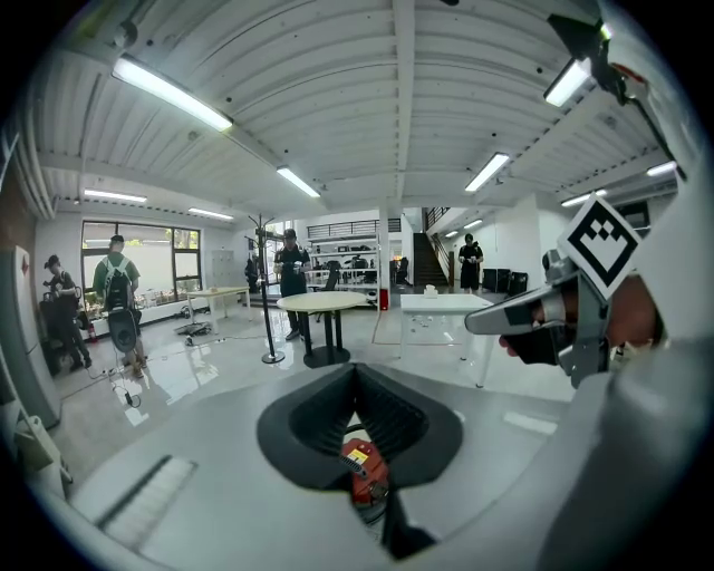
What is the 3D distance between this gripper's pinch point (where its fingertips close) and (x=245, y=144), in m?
2.56

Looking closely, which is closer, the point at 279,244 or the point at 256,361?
the point at 256,361

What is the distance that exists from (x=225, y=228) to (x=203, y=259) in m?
1.25

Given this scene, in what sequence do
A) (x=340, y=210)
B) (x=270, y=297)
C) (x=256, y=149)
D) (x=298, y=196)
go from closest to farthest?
(x=256, y=149)
(x=298, y=196)
(x=340, y=210)
(x=270, y=297)

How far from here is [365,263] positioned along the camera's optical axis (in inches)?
153.73

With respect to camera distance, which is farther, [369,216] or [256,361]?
[369,216]

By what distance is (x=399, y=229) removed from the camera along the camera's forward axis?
5.78 m

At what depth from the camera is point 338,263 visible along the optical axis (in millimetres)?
4155

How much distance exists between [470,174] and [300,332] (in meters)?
4.06

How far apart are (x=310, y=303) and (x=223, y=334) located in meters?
2.24

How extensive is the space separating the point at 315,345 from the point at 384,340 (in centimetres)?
98.2

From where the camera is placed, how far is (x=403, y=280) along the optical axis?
585.2cm

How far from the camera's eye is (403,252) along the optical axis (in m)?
5.77

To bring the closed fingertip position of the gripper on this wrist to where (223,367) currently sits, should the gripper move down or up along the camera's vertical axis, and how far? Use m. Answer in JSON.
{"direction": "down", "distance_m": 0.878}

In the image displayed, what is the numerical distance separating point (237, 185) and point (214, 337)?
288.6 cm

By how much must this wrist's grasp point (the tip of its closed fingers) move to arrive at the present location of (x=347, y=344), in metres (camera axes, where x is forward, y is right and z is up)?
(2.160, -0.109, -0.741)

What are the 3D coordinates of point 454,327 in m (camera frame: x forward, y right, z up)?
(2.577, 1.685, -0.686)

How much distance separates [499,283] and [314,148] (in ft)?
17.59

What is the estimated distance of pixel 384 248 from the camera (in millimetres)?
4171

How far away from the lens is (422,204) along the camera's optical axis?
12.886ft

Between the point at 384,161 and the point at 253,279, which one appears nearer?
the point at 384,161

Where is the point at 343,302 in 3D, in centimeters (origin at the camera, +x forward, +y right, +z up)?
(158.4, -11.1, -15.1)

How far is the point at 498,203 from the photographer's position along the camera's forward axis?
345.4 centimetres

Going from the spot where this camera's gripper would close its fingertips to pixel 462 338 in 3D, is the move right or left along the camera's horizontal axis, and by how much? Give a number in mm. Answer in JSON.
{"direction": "right", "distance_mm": 1543}

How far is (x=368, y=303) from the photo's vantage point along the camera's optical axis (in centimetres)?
397.0

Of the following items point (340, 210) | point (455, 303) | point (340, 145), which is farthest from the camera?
point (340, 210)

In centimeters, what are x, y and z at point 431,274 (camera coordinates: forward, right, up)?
(551.2, 262.3, 41.0)
